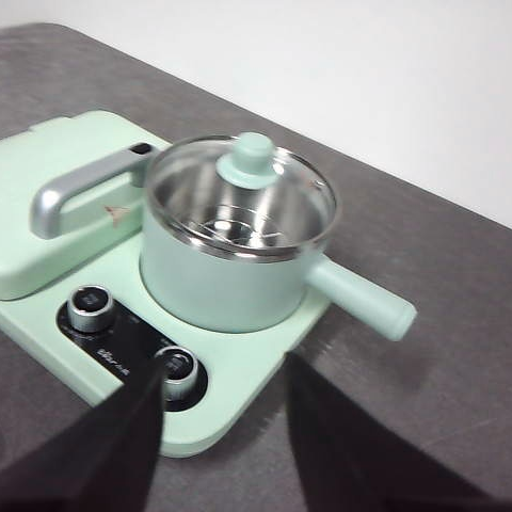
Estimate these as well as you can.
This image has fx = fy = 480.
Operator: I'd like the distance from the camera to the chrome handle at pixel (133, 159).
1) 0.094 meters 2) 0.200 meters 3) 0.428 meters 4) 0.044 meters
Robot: 3)
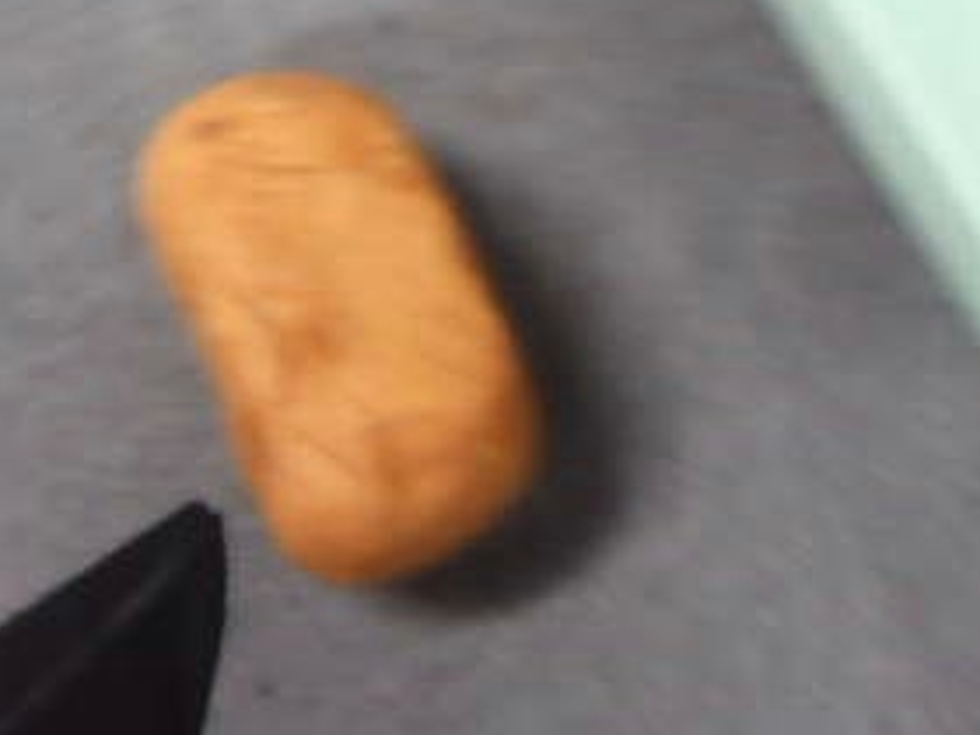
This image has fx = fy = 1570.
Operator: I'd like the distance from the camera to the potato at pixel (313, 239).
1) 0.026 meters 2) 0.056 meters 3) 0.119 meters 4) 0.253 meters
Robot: 4)
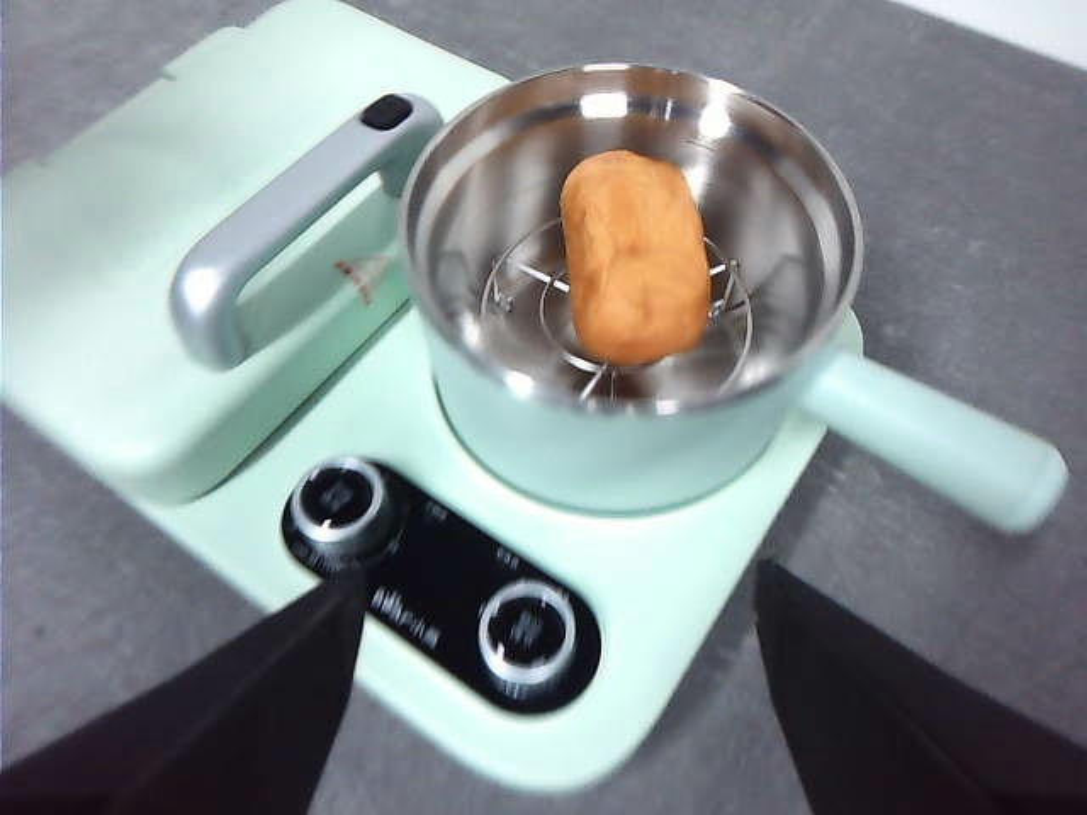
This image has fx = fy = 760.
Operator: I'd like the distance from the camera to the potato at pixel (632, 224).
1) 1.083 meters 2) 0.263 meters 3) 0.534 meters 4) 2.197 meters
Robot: 2)
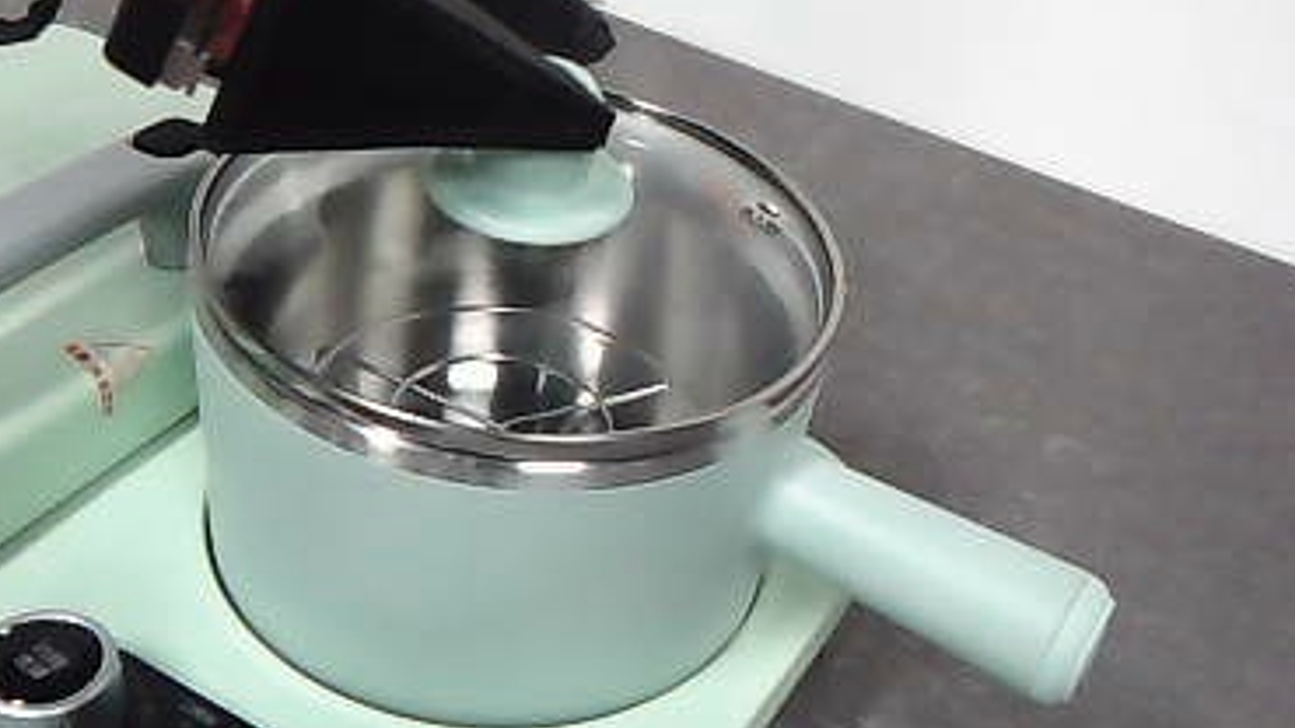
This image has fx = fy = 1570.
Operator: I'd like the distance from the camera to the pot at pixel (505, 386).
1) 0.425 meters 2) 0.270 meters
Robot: 1)
